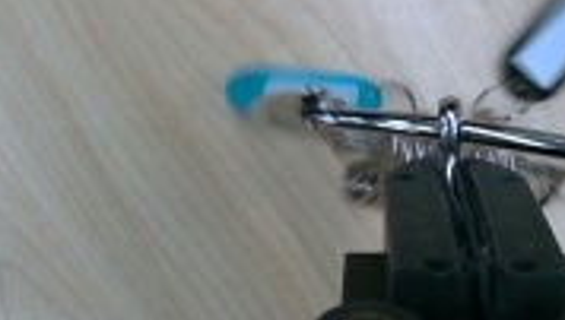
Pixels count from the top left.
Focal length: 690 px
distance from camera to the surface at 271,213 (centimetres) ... 22.2
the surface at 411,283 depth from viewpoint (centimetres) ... 7.8
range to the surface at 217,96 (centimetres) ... 22.4
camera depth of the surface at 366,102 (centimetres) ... 21.7
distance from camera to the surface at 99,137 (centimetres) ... 22.8
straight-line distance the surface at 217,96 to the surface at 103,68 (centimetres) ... 3.7
